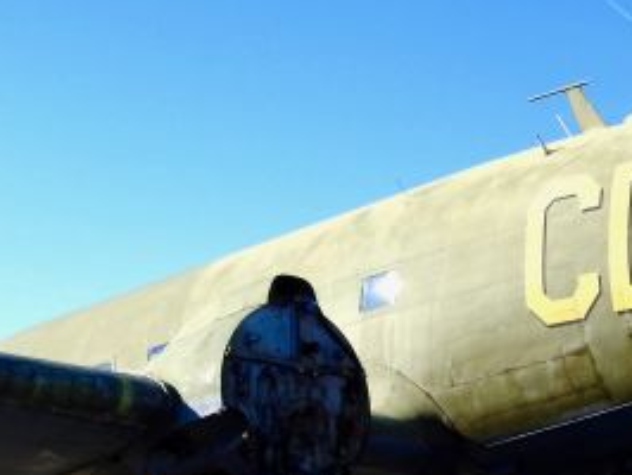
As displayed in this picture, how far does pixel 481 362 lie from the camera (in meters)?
12.6

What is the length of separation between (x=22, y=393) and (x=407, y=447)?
3892 millimetres

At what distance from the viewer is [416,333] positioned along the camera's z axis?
13.2m

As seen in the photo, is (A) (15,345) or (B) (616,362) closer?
(B) (616,362)

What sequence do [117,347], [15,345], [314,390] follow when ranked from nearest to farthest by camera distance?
[314,390] < [117,347] < [15,345]

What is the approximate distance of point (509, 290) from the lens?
12.5 meters

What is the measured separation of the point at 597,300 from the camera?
1190cm

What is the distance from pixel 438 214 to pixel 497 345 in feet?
5.89

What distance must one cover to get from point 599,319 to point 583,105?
300 cm

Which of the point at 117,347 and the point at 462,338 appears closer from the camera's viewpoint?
the point at 462,338

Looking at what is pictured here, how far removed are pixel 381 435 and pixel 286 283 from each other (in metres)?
1.85

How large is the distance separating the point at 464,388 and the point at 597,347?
4.67 ft

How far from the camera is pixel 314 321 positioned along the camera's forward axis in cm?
1200

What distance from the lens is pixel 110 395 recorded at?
445 inches

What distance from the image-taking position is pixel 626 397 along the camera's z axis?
39.5ft

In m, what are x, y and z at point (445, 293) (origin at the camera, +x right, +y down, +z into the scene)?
(1.24, 0.54, 13.07)

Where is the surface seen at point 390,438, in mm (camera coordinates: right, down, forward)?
(705, 1888, 12780)

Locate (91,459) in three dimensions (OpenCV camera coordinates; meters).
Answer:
(-2.00, 1.98, 12.07)

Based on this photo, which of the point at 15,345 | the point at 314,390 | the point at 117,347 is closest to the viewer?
the point at 314,390

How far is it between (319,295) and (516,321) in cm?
269

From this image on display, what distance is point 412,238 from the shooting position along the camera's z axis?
13.8 m

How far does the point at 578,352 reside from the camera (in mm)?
12000

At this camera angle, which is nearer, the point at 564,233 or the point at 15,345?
the point at 564,233
